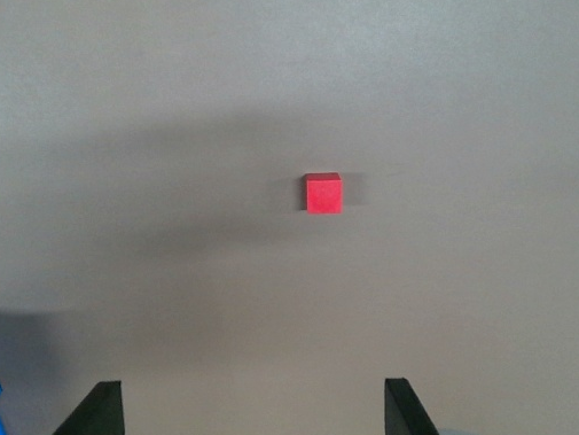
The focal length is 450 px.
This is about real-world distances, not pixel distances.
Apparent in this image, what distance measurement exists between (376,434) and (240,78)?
48.4 cm

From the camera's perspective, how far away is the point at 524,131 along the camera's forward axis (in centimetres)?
46.6

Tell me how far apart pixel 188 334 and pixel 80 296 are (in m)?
0.137

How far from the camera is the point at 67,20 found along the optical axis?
1.423 ft

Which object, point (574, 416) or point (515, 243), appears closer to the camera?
point (515, 243)

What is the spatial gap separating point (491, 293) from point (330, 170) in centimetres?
24.4

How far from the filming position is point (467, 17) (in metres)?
0.432

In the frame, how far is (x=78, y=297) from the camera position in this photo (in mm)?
529

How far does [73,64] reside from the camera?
0.447 meters

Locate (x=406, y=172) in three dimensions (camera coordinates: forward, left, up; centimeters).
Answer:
(48.1, -12.6, 4.8)

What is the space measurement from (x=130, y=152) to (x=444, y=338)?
42.8 centimetres

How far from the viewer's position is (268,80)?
45.2 cm

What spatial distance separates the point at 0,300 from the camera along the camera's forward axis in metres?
0.530

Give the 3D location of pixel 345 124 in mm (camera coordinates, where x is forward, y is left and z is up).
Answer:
(465, -58, 97)

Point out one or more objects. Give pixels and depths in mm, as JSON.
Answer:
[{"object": "red cube", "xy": [323, 192], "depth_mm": 454}]

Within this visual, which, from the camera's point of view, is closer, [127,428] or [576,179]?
[576,179]

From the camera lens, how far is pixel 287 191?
1.601ft

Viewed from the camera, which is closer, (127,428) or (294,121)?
(294,121)
